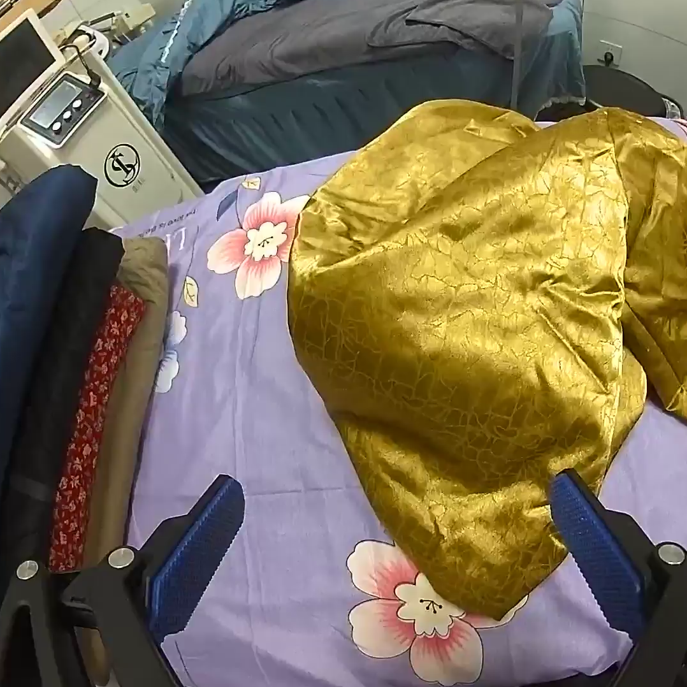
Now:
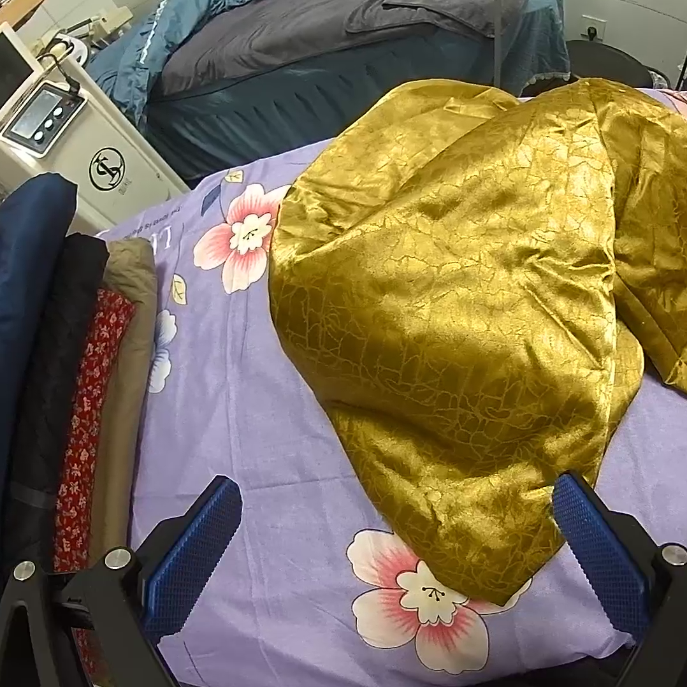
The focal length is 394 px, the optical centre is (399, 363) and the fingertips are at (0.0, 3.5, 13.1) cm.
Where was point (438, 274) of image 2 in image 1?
[455, 294]
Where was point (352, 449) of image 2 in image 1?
[359, 460]
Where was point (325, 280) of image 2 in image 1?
[346, 293]
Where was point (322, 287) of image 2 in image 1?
[342, 300]
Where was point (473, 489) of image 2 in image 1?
[476, 505]
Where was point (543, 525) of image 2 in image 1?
[543, 542]
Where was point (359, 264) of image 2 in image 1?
[380, 280]
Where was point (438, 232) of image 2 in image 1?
[457, 253]
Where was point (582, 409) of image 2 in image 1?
[586, 431]
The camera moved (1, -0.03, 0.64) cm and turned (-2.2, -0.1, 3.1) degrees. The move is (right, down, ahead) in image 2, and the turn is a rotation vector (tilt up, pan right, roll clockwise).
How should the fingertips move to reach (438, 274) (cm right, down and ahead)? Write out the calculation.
In image 1: (455, 294)
Lens distortion: small
Without the rotation = (455, 294) rotated by (2.2, 0.1, -3.1) degrees = (452, 275)
Disparity in x = 452 − 438 = 14 px
Pixels from centre = 452 − 399 = 53 px
Depth = (focal length × move right − pixels from centre × move ahead) / disparity = (394 × 1 − 53 × 0.64) / 14 = (394 − 33.92) / 14 = 360.08 / 14 = 25.7 cm
Right of the camera = (x − centre x) × depth / focal length = (438 − 399) × 25.7 / 394 = 2.5 cm
Down from the camera = (y − centre y) × depth / focal length = (274 − 363) × 25.7 / 394 = -5.8 cm
From the fingertips = (right, down, depth) − fingertips = (2.5, -5.8, 25.7) − (0.0, 3.5, 13.1) = (2.5, -9.3, 12.6) cm
Would the fingertips close on that exact spot? no
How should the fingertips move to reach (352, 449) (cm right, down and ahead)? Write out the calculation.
In image 1: (359, 460)
Lens distortion: small
Without the rotation = (359, 460) rotated by (2.2, 0.1, -3.1) degrees = (365, 446)
Disparity in x = 365 − 352 = 13 px
Pixels from centre = 365 − 399 = -34 px
Depth = (focal length × move right − pixels from centre × move ahead) / disparity = (394 × 1 − (-34) × 0.64) / 13 = (394 − (-21.76)) / 13 = 415.76 / 13 = 32.0 cm
Right of the camera ≈ -3.9 cm
Down from the camera ≈ 7.2 cm
From the fingertips = (right, down, depth) − fingertips = (-3.9, 7.2, 32.0) − (0.0, 3.5, 13.1) = (-3.9, 3.7, 18.9) cm
Would the fingertips close on that exact spot? no
